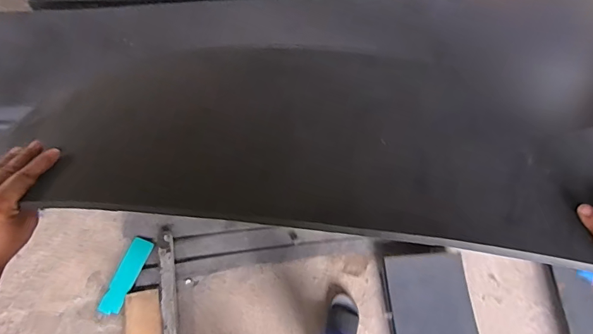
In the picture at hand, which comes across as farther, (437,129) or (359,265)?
(359,265)

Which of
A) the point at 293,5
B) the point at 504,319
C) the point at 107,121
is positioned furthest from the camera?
the point at 504,319

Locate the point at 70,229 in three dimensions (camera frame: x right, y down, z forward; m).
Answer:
(-0.859, 0.238, 1.562)

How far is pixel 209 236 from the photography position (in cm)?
154.9

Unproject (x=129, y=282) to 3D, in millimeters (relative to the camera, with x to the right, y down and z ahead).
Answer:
(-604, 418, 1490)

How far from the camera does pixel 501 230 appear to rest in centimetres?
43.1

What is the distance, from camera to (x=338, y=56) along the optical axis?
0.541 meters

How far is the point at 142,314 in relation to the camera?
1.426 meters

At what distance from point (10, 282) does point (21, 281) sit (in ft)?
0.104

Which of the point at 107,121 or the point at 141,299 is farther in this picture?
the point at 141,299

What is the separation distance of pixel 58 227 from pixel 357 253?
1135mm

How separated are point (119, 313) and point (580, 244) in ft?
4.693

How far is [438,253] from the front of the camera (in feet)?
4.784

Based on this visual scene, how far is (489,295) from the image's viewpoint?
1.478 m

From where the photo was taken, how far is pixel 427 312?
4.600 ft

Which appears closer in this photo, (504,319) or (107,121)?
(107,121)

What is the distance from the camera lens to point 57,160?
492 mm

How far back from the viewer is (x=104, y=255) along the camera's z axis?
60.21 inches

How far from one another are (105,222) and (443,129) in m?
1.458

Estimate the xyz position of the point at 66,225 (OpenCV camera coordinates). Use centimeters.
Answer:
(-87.6, 22.2, 156.5)

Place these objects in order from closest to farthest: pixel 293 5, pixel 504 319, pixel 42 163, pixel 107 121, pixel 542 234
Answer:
pixel 542 234
pixel 42 163
pixel 107 121
pixel 293 5
pixel 504 319

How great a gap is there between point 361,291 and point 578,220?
111.5 cm

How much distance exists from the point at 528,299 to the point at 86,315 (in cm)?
156.4
